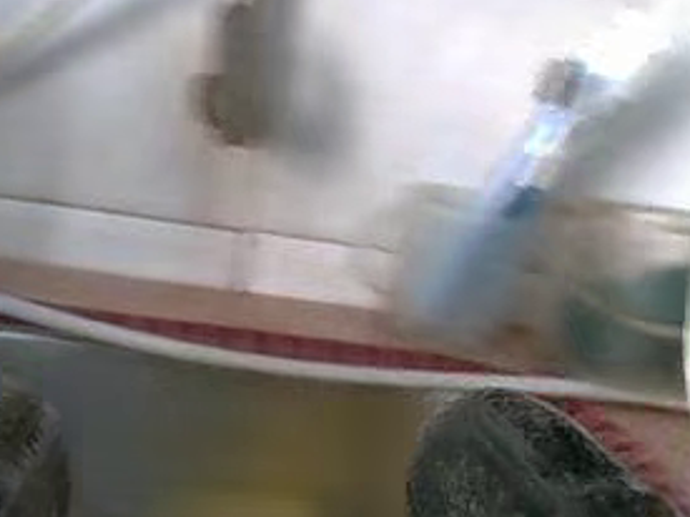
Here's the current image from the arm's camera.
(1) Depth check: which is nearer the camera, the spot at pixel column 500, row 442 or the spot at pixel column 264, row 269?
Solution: the spot at pixel column 500, row 442
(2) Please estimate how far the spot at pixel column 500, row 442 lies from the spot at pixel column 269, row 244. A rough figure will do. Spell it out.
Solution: fifty centimetres
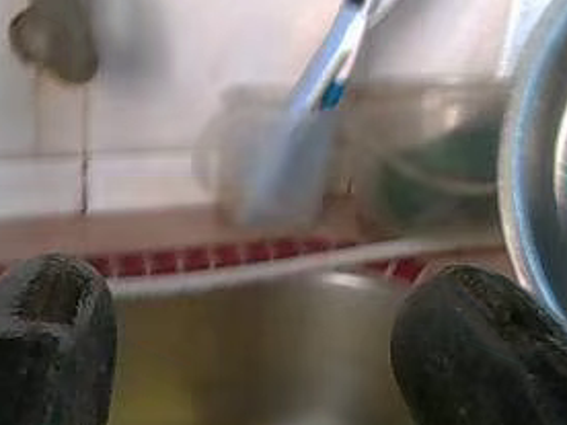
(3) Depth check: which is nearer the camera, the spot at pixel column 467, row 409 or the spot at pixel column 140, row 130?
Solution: the spot at pixel column 467, row 409
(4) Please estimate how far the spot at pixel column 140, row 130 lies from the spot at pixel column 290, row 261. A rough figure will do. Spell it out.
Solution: twelve centimetres
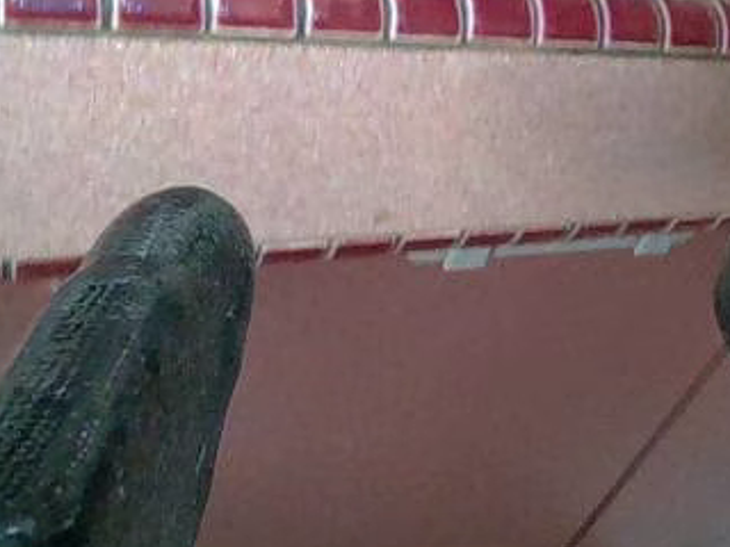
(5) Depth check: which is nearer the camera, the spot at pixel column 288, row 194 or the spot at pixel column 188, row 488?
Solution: the spot at pixel column 188, row 488
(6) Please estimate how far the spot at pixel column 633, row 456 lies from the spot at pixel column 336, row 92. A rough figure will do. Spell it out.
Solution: forty-four centimetres
